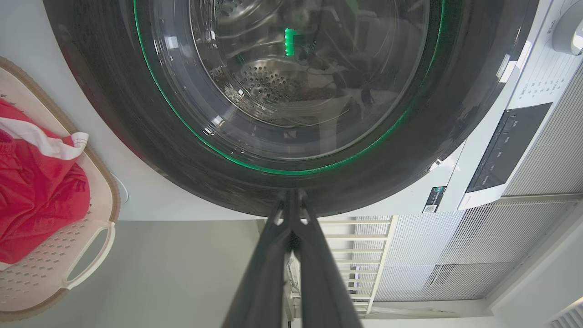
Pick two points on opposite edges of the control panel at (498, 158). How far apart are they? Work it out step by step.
Real size ≈ 14.9 cm
Edges: (480, 190), (529, 106)
Apparent size = √((529 - 480)² + (190 - 106)²) = 97 px
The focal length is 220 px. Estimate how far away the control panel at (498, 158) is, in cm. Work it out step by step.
Distance = focal length · real size / apparent size = 220 · 14.9 / 97 = 33.8 cm
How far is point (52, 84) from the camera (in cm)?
27.8
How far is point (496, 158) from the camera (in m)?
0.340
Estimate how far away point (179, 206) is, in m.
0.404
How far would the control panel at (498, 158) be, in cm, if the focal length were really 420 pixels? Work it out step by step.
Distance = focal length · real size / apparent size = 420 · 14.9 / 97 = 64.5 cm
